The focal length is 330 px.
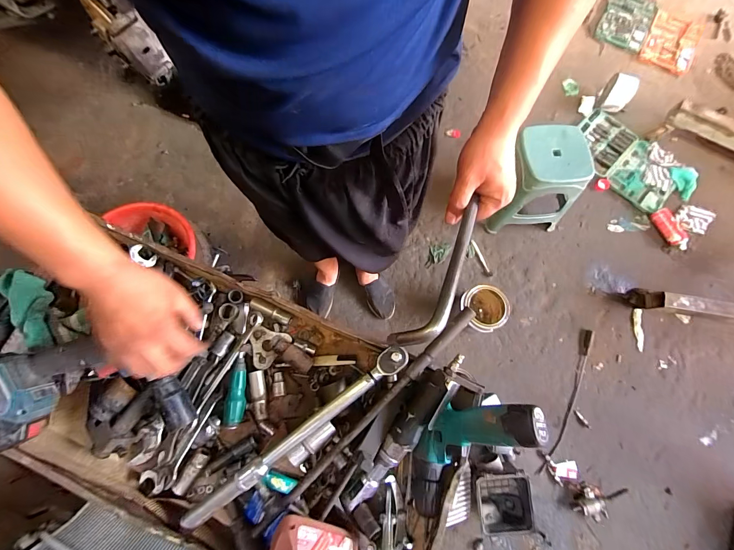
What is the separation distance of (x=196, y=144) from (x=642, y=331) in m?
2.10

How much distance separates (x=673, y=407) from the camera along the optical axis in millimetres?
1241

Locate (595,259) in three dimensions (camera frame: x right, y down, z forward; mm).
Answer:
(1002, -66, 1424)

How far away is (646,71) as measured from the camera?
1.83 meters

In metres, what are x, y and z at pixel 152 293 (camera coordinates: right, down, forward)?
(-0.256, 0.022, 0.388)

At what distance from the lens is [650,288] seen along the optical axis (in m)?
1.32

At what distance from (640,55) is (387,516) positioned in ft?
7.90

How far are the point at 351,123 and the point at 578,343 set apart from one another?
1.35m

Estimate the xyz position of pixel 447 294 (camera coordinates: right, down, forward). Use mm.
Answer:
(86, 20, 346)

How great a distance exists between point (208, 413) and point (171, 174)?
4.354 ft

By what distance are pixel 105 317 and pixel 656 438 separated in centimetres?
169.2

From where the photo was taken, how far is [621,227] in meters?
1.45

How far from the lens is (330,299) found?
1.28m

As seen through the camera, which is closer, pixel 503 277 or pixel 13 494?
pixel 13 494

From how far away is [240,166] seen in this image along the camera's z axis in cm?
51.1

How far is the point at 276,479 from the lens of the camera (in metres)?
0.49

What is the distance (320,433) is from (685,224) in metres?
1.81

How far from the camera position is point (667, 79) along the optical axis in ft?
5.84

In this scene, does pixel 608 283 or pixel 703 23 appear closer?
pixel 608 283

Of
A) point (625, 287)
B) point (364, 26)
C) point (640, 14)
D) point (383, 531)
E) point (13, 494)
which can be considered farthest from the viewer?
point (640, 14)

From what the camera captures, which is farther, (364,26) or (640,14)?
(640,14)

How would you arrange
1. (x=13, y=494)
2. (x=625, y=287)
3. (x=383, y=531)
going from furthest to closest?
(x=625, y=287)
(x=13, y=494)
(x=383, y=531)

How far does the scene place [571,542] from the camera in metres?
1.09
